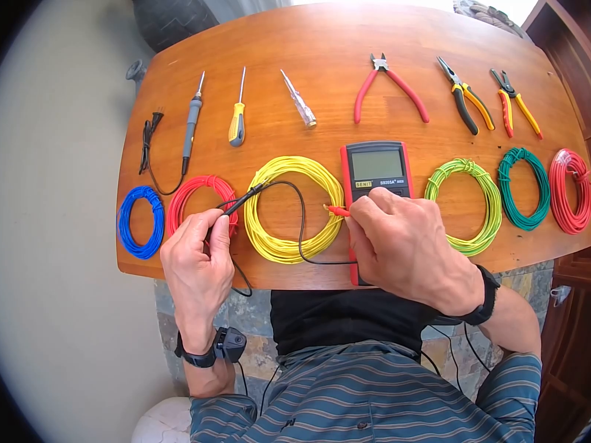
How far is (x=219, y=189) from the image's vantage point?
12.58 inches

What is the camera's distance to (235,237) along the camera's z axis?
32.7 cm

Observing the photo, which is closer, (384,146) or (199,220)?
(199,220)

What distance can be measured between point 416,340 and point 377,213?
0.389 m

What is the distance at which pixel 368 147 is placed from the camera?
0.262 m

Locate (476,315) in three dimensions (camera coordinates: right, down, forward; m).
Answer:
(0.183, 0.099, 0.161)

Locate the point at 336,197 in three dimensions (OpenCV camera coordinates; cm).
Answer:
(5.3, -3.1, 28.6)

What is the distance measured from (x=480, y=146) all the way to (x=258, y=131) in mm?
358

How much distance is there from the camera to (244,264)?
0.322 metres

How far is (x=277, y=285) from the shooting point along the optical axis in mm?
312

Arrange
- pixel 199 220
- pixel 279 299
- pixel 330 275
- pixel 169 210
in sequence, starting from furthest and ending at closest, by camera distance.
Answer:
pixel 279 299, pixel 169 210, pixel 330 275, pixel 199 220

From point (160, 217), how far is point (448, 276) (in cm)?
42.3

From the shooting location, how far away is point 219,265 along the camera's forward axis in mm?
230

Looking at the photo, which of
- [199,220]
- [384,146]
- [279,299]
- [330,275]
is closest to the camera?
[199,220]

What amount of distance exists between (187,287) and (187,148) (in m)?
0.252

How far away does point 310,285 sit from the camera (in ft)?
1.008

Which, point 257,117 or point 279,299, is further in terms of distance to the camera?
point 279,299

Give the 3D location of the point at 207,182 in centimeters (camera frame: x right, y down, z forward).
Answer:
(-13.4, -5.8, 32.5)

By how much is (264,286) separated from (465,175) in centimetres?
34.0

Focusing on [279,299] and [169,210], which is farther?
[279,299]

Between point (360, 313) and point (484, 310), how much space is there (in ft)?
0.997

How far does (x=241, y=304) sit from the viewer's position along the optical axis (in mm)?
1091

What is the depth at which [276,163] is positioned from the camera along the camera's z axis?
30.5cm
